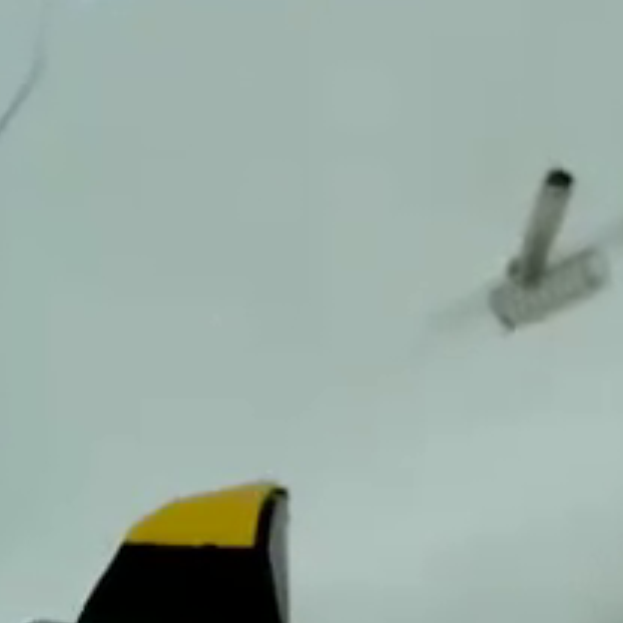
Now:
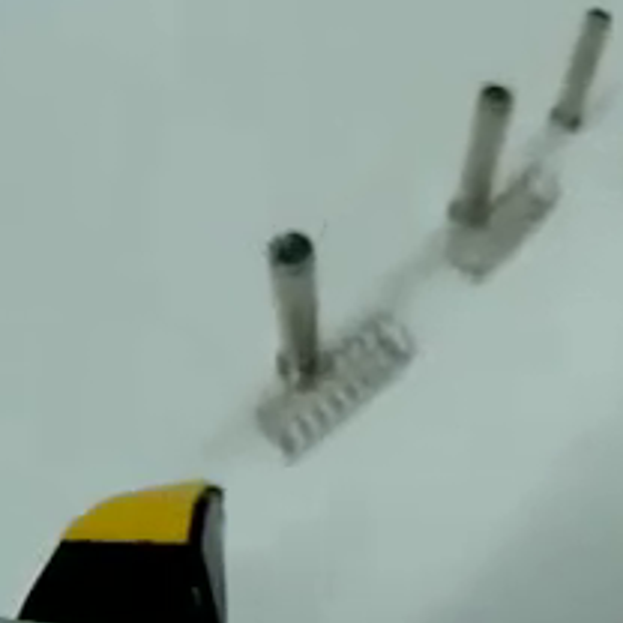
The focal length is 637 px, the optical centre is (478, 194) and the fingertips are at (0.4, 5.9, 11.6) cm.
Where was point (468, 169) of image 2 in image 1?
out of view
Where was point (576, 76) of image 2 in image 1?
out of view
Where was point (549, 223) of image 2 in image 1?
out of view
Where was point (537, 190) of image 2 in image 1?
out of view
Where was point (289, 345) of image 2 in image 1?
[523, 254]
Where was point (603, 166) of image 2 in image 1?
out of view
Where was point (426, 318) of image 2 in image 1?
[616, 267]
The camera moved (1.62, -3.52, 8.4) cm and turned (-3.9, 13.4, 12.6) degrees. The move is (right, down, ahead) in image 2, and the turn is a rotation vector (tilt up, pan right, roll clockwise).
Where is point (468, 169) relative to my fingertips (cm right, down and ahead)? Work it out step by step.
Match in image 1: out of view, so can't triangulate
Depth: about 22.1 cm
Right of the camera = (x - centre x) * depth / focal length = (468 - 478) * 22.1 / 637 = -0.3 cm
Down from the camera = (y - centre y) * depth / focal length = (169 - 194) * 22.1 / 637 = -0.9 cm
Offset = (right, down, depth) - fingertips = (-0.3, -0.9, 22.1) - (0.4, 5.9, 11.6) = (-0.7, -6.8, 10.5) cm
Between the fingers? no
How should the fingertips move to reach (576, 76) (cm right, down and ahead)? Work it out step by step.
Match in image 1: out of view, so can't triangulate
Depth: about 27.3 cm
Right of the camera: about 4.3 cm
Down from the camera: about -5.2 cm
Offset = (right, down, depth) - fingertips = (4.3, -5.2, 27.3) - (0.4, 5.9, 11.6) = (3.9, -11.1, 15.7) cm
Between the fingers? no
